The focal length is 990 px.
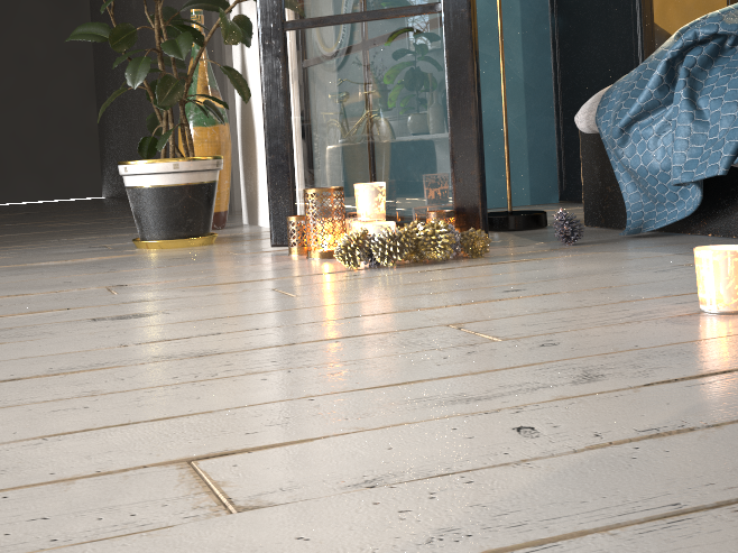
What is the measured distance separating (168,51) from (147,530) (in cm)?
247

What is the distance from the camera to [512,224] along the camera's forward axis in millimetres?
3157

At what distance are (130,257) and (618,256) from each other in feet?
4.80

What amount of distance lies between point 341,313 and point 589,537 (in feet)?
3.38

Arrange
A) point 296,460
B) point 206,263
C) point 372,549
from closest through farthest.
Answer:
point 372,549
point 296,460
point 206,263

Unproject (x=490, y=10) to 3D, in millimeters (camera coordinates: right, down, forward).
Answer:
(525, -1144, 4239)

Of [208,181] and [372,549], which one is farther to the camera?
[208,181]

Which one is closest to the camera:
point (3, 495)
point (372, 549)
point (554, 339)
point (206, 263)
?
point (372, 549)

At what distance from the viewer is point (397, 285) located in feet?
6.69

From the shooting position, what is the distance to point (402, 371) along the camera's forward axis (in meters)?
1.25

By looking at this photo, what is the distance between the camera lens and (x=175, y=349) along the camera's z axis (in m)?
1.47

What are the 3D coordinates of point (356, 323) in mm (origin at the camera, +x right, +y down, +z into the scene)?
(-21, 75, 1614)

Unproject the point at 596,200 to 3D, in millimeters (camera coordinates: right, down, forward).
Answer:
(691, -235, 3075)

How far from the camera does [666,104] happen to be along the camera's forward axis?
2612 millimetres

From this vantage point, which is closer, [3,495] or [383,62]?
[3,495]

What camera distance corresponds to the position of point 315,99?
2.84 meters

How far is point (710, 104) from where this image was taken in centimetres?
245

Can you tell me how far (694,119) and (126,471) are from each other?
1952 millimetres

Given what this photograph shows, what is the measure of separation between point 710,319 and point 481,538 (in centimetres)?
90

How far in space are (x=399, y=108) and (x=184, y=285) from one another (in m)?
0.88

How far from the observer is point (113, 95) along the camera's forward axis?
10.8 feet

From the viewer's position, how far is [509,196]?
3.25m

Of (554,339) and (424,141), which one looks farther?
(424,141)
